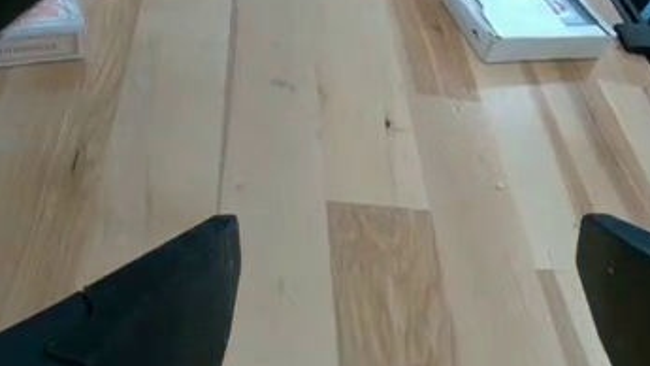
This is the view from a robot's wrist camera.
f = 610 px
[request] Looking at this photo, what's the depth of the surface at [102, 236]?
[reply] 0.220 m
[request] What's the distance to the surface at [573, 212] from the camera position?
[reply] 0.284 m
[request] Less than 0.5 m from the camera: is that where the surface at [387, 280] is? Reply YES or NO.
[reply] YES
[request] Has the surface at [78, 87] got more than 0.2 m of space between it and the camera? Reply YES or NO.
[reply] YES
